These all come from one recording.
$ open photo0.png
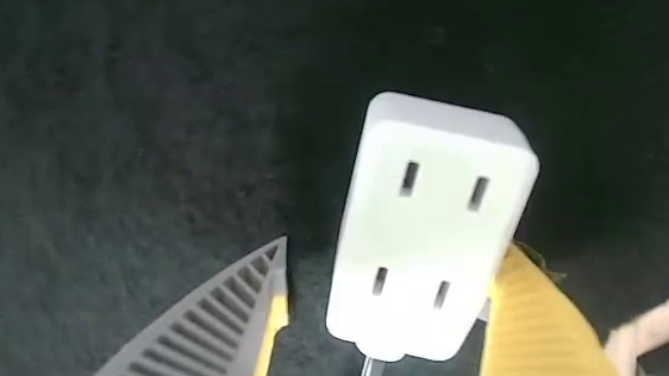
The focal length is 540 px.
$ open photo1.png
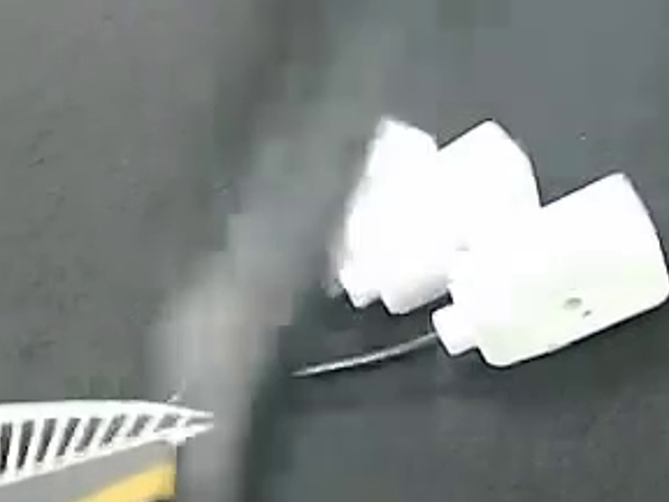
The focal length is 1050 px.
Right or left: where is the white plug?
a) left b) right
b
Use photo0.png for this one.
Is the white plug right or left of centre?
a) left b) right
b
